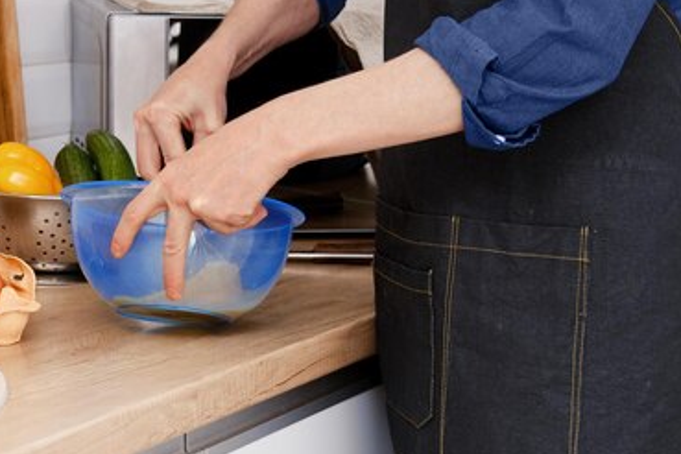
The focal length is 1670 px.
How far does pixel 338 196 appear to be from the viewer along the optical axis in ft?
6.43

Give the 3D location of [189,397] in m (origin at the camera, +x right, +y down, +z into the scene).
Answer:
(-0.12, 0.13, 1.27)

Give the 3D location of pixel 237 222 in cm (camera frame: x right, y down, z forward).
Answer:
(-8, 0, 125)

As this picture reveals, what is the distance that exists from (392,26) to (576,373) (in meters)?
0.34

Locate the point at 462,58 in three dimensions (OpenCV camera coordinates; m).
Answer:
(0.09, -0.12, 1.19)

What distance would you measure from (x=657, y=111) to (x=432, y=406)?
31 centimetres

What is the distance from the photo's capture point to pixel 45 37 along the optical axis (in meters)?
2.04

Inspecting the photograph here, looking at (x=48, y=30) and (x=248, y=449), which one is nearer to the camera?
(x=248, y=449)

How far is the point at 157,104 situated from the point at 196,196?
11.4 inches

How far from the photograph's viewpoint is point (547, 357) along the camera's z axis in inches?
53.0

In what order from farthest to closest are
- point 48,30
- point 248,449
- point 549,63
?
point 48,30 → point 248,449 → point 549,63

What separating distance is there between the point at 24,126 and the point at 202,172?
29.5 inches

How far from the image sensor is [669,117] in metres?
1.35

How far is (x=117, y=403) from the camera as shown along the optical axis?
121 cm

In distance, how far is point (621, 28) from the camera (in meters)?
1.20

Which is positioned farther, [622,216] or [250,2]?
[250,2]

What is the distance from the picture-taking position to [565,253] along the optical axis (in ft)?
4.40

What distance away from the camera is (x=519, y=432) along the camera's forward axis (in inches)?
53.4

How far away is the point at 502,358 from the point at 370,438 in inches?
10.5

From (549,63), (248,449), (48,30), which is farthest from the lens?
(48,30)

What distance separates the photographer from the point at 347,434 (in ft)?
5.06

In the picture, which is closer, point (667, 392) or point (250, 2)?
point (667, 392)

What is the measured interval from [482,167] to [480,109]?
18 centimetres
